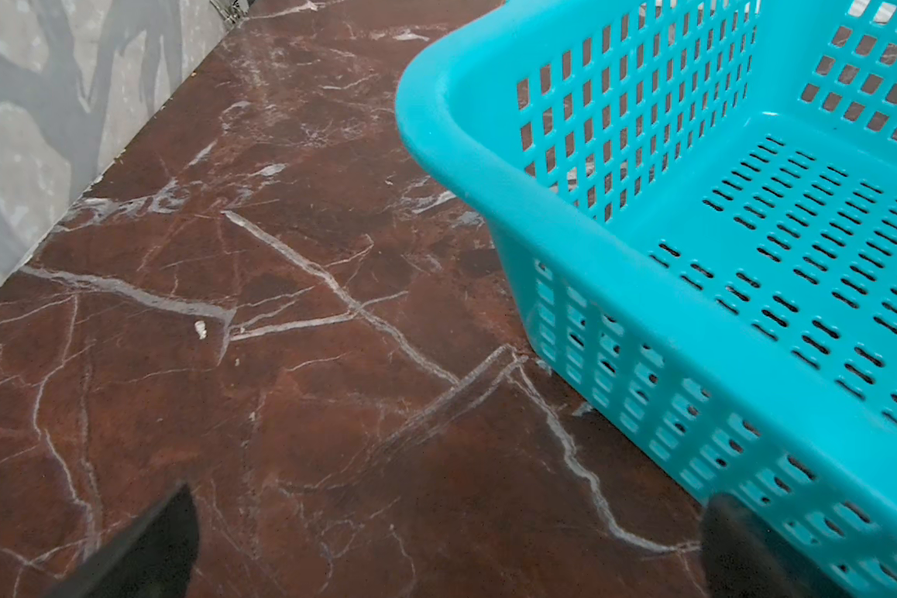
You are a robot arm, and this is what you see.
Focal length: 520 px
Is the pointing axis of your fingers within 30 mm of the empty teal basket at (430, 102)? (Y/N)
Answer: N.
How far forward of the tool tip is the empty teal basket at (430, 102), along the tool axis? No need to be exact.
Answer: About 66 mm, forward only.
